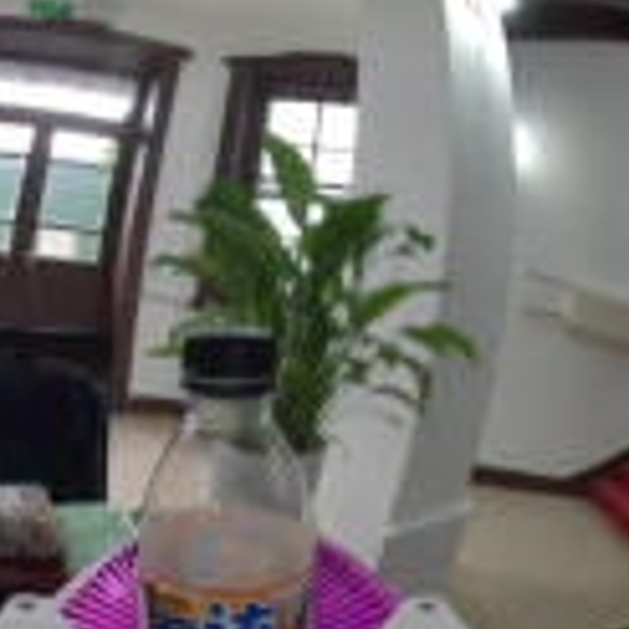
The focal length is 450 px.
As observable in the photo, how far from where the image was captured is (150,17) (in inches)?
117.06

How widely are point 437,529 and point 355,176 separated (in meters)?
1.180

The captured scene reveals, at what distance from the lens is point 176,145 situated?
327.7cm

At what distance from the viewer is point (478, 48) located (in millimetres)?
1325

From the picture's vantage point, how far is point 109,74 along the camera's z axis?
3213 millimetres

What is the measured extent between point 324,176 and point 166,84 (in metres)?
1.483

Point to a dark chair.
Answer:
[17,411]

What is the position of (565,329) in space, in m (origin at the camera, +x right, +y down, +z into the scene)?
(1.778, 0.060, 2.756)

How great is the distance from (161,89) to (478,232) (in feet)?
9.626

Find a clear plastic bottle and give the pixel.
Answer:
(227, 478)

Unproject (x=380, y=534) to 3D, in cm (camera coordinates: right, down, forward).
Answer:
(21.5, 61.6, 116.5)

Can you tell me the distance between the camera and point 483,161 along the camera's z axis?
4.277 ft

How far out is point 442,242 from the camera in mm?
1202

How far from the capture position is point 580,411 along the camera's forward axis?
8.793ft

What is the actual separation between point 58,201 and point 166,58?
149.1cm

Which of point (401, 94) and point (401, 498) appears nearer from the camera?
point (401, 498)

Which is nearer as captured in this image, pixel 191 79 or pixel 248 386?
pixel 248 386

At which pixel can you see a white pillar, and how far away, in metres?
[427, 196], 1.253 metres

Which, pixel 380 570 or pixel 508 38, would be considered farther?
pixel 508 38

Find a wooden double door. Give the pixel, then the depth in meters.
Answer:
[38, 207], 3.010 meters

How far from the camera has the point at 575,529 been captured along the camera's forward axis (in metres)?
2.120
